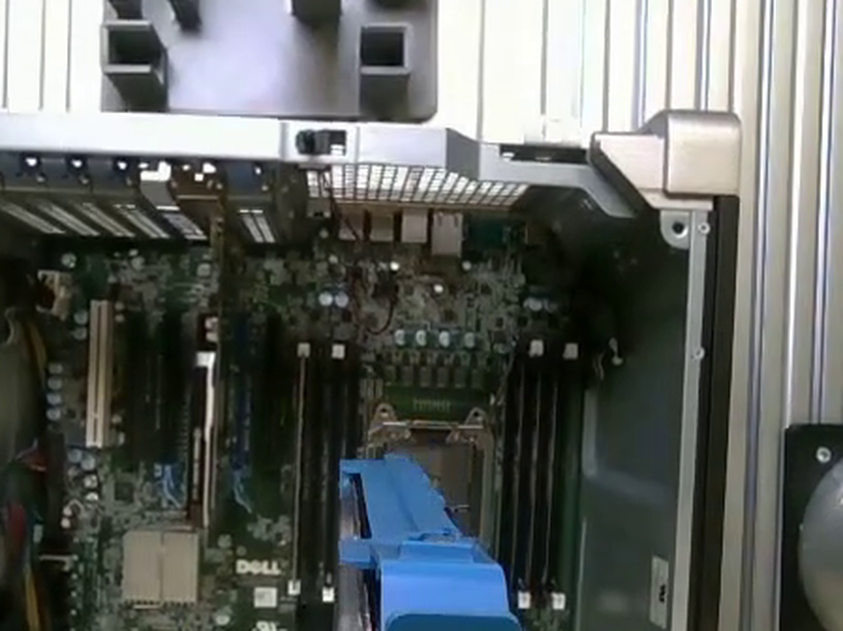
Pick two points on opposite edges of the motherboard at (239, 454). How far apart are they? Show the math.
Physical span ~ 30.8 cm
Opposite edges: (58, 468), (571, 431)
Span in the image = sqrt((571 - 58)**2 + (468 - 431)**2) = 514 px
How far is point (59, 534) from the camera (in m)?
0.440
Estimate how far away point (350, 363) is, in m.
0.437
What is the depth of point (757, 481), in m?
0.469
